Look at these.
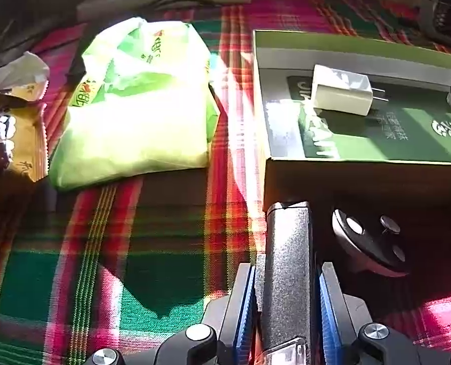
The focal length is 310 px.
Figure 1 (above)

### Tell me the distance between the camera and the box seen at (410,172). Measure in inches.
4.9 inches.

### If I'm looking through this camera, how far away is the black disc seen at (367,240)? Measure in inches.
4.4 inches.

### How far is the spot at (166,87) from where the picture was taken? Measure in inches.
5.4 inches.

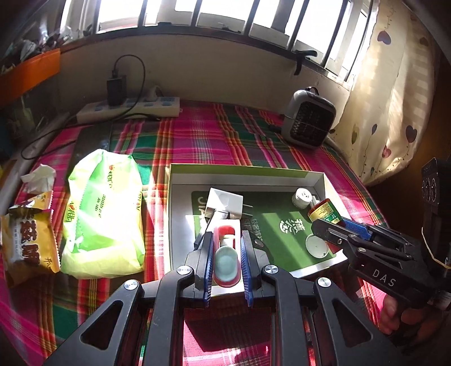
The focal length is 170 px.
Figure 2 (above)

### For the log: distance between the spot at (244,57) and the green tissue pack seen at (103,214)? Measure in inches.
18.8 inches.

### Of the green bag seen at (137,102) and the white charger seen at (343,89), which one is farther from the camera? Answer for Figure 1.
The white charger.

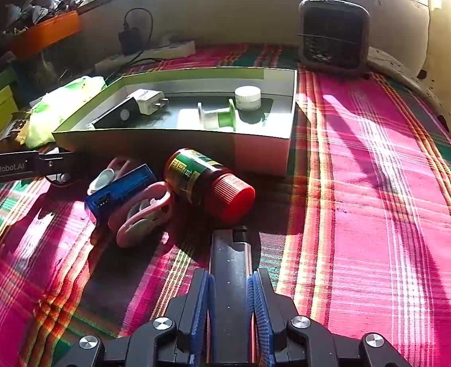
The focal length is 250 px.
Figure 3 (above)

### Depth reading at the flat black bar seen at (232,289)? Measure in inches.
4.3 inches.

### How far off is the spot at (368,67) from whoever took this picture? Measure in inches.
15.9 inches.

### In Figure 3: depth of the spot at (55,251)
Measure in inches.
5.9 inches.

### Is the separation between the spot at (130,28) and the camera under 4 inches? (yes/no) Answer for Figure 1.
No.

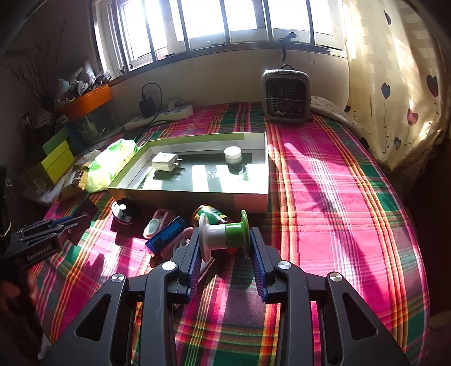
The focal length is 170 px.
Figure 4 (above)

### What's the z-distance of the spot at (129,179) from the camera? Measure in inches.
11.2 inches.

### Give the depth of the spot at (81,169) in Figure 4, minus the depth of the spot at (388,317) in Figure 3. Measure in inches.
8.8 inches.

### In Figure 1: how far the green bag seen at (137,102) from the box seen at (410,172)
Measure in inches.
5.1 inches.

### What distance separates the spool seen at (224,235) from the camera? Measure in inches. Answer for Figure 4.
4.1 inches.

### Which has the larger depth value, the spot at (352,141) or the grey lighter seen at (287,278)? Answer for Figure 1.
The spot at (352,141).

